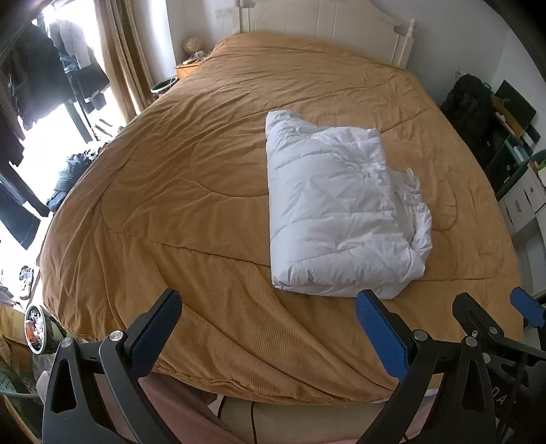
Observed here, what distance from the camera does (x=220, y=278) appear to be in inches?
13.97

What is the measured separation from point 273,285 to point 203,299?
0.416ft

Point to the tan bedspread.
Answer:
(177,191)

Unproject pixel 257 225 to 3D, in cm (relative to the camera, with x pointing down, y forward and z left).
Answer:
(-0.8, 39.6, 3.0)

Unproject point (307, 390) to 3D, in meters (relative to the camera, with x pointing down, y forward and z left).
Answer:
(0.275, 0.277, -0.059)

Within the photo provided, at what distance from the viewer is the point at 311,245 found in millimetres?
281

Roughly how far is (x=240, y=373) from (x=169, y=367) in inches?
5.27

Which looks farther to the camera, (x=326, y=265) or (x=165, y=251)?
(x=165, y=251)

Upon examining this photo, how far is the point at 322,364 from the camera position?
29.0 cm

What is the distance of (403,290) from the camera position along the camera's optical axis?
35.0 centimetres

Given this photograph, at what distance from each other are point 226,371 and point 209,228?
267 mm

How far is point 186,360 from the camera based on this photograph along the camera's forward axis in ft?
0.954

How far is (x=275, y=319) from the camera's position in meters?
0.325

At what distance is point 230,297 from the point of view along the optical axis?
13.43 inches

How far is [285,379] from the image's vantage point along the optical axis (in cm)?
28.2

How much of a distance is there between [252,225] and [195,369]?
0.290 meters

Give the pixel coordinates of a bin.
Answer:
(37, 329)

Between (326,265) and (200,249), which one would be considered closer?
(326,265)
